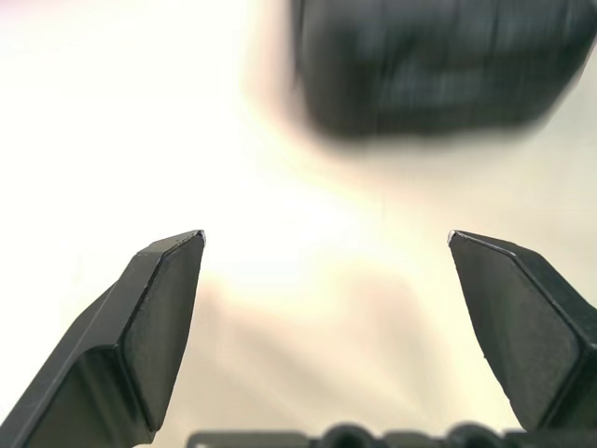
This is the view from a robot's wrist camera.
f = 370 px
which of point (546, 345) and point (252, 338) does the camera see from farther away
Point (252, 338).
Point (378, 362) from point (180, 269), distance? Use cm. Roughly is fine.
8 cm.
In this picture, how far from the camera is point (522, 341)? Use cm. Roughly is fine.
7 cm.
